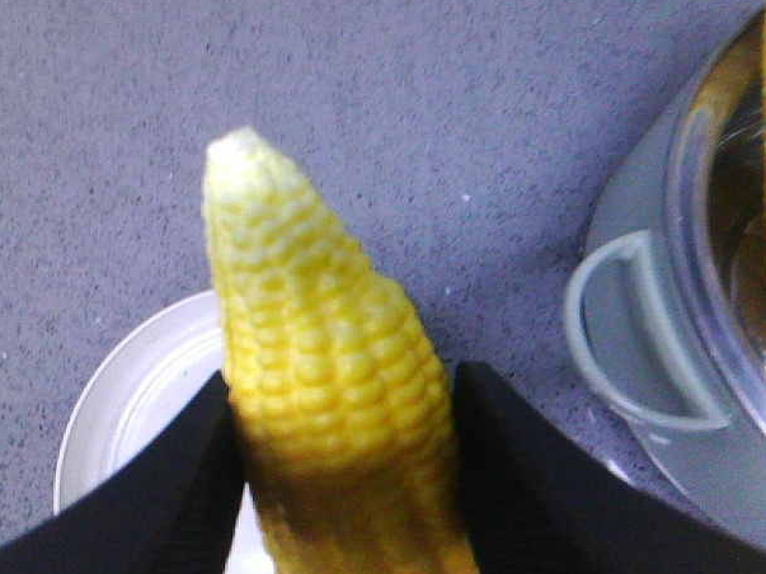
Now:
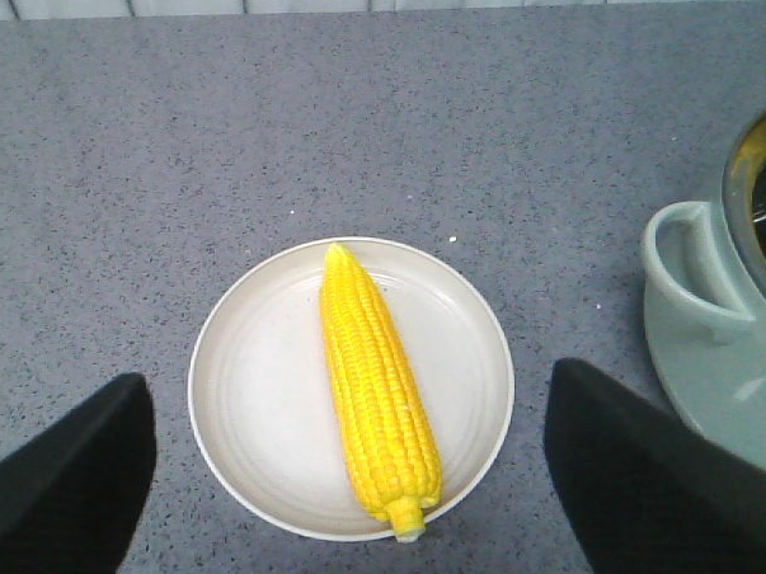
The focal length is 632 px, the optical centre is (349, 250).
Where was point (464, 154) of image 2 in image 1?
[339, 108]
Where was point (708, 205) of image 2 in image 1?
[646, 238]
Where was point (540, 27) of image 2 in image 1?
out of view
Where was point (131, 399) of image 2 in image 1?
on the gripper
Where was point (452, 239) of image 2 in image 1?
hidden
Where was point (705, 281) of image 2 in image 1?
[654, 347]
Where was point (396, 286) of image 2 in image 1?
hidden
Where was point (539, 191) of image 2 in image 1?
[439, 143]
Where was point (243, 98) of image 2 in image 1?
[42, 87]
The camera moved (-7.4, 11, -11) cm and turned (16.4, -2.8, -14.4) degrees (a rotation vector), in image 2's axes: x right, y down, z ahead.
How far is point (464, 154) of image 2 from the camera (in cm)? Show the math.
Match in image 1: (339, 108)
Lens distortion: small
Corrected for the turn = (339, 108) rotated by (-16.4, 2.8, 14.4) degrees = (382, 295)
Parallax in y = 295 - 154 = 141 px
Pixels from centre = 295 - 250 = 45 px
Depth = (focal length · move down - pixels from centre · move ahead) / parallax = (632 · 11 - 45 · (-11)) / 141 = (6952 - (-495)) / 141 = 7447 / 141 = 52.8 cm
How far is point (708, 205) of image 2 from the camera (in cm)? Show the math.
Match in image 1: (646, 238)
Lens distortion: small
Corrected for the turn = (646, 238) rotated by (-16.4, 2.8, 14.4) degrees = (671, 510)
Parallax in y = 510 - 205 = 305 px
Pixels from centre = 510 - 250 = 260 px
Depth = (focal length · move down - pixels from centre · move ahead) / parallax = (632 · 11 - 260 · (-11)) / 305 = (6952 - (-2860)) / 305 = 9812 / 305 = 32.2 cm
